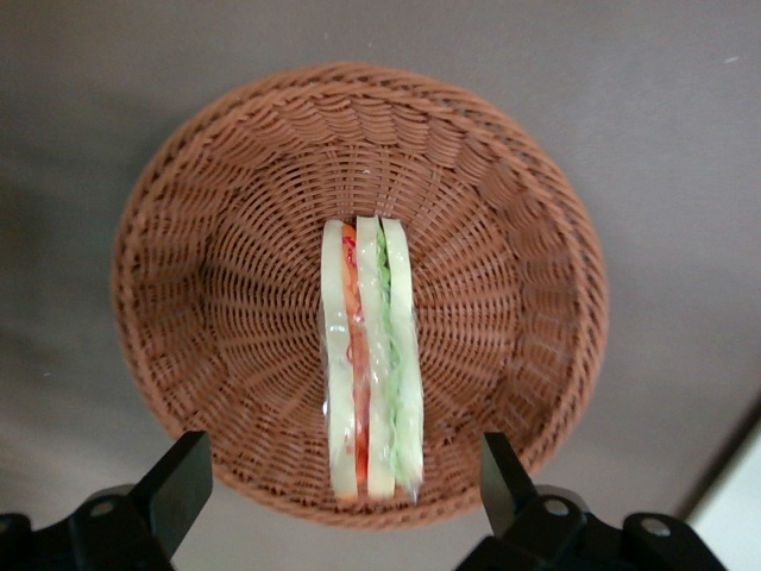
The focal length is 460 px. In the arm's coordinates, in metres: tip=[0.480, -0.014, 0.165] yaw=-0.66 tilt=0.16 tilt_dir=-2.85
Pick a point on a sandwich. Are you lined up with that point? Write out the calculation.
Sandwich: pixel (371, 357)
Spot straight below the gripper: (372, 351)
Gap right in the image ≈ 0.000 m
Gap up in the image ≈ -0.003 m
Image right, in the arm's axes = (cos(yaw), sin(yaw)) = (cos(-0.66), sin(-0.66)) = (0.790, -0.613)
Image up, in the arm's axes = (-sin(yaw), cos(yaw)) = (0.613, 0.790)
Move = gap right × image right + gap up × image up = 0.000 × (0.790, -0.613) + (-0.003) × (0.613, 0.790) = (-0.002, -0.002) m
Goal = tip + move = (0.480, -0.014) + (-0.002, -0.002) = (0.478, -0.016) m
Length of the move = √((-0.002)² + (-0.002)²) = 0.003 m
Lined up (within 0.02 m)? 0.003 < 0.02, so yes
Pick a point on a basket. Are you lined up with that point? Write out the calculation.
Basket: pixel (227, 297)
Spot straight below the gripper: (372, 351)
Gap right in the image ≈ -0.108 m
Gap up in the image ≈ 0.002 m
Image right, in the arm's axes = (cos(yaw), sin(yaw)) = (cos(-0.66), sin(-0.66)) = (0.790, -0.613)
Image up, in the arm's axes = (-sin(yaw), cos(yaw)) = (0.613, 0.790)
Move = gap right × image right + gap up × image up = -0.108 × (0.790, -0.613) + 0.002 × (0.613, 0.790) = (-0.084, 0.068) m
Goal = tip + move = (0.480, -0.014) + (-0.084, 0.068) = (0.396, 0.054) m
Length of the move = √((-0.084)² + 0.068²) = 0.108 m
Lined up (within 0.02 m)? 0.108 ≥ 0.02, so no
